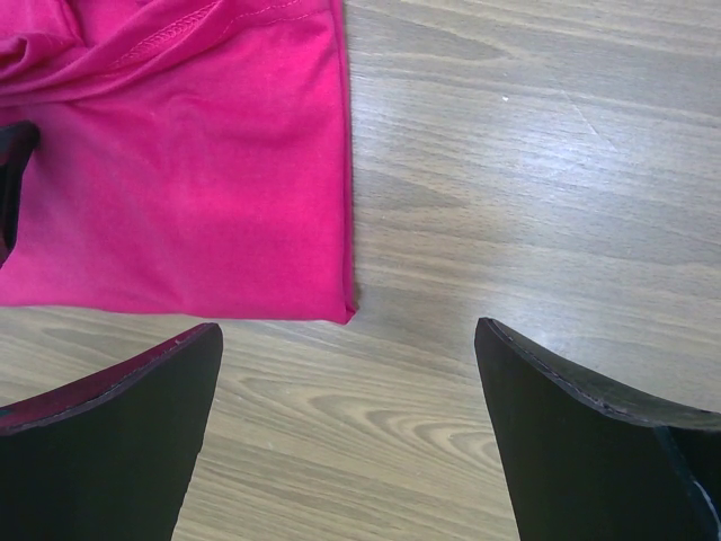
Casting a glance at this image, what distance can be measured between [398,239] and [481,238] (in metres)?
0.04

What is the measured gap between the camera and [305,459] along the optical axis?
28.4 centimetres

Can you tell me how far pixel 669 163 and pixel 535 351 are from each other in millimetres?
159

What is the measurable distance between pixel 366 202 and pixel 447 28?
3.62 inches

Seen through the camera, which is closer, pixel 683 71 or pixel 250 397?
pixel 683 71

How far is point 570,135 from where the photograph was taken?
21.3 cm

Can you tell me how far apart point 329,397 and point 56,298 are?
0.583ft

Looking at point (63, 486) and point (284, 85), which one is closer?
point (63, 486)

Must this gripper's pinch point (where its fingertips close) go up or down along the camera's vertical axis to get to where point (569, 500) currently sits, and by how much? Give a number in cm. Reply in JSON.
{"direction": "down", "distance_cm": 2.4}

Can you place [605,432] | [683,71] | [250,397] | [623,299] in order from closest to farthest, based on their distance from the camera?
1. [605,432]
2. [683,71]
3. [623,299]
4. [250,397]

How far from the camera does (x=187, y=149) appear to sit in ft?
0.78

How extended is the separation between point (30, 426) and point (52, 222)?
239 mm

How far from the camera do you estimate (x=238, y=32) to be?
221mm

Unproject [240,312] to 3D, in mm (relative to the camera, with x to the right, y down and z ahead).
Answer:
(-70, 22, 253)

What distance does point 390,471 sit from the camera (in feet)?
0.91

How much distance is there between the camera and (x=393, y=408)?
0.869 ft

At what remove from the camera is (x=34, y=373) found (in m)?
0.30

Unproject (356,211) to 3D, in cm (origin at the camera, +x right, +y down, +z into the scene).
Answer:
(-0.3, -3.4, 24.0)

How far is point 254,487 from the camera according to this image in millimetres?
297

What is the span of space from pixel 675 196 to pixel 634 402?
178 millimetres

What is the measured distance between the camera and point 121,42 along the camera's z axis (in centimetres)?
22.3

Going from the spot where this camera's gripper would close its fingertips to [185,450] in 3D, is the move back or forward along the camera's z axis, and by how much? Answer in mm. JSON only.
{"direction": "back", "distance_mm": 30}

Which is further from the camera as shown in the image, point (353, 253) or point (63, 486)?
point (353, 253)

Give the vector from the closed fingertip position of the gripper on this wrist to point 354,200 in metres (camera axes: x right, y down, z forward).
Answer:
(0.001, -0.059, 0.090)

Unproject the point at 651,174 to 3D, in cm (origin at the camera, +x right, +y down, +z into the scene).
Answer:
(13.8, -4.8, 21.1)

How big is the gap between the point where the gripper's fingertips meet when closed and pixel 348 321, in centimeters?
10.8

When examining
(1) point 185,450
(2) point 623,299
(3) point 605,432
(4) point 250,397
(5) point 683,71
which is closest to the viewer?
(3) point 605,432
